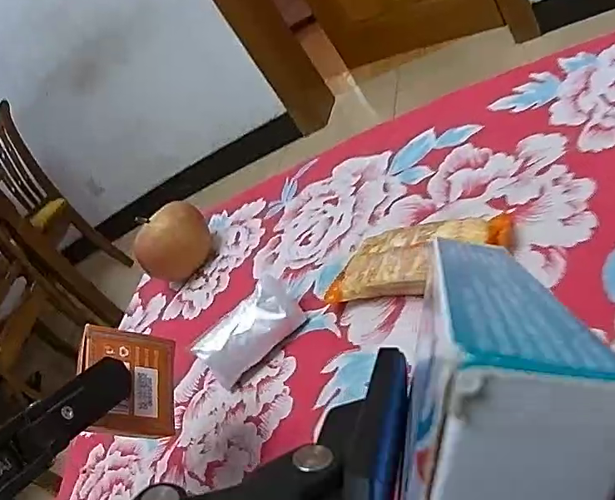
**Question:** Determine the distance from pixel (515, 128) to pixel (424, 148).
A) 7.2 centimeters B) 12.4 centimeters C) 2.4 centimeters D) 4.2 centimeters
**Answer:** A

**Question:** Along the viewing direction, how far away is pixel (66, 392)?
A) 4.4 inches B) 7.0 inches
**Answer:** B

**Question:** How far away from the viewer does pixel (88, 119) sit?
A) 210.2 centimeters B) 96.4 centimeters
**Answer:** A

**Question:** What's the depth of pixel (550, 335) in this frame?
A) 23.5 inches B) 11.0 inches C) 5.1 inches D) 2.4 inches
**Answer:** D

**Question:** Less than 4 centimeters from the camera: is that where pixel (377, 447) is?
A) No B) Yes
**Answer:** A

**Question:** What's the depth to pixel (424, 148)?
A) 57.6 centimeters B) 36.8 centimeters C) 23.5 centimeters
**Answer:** B

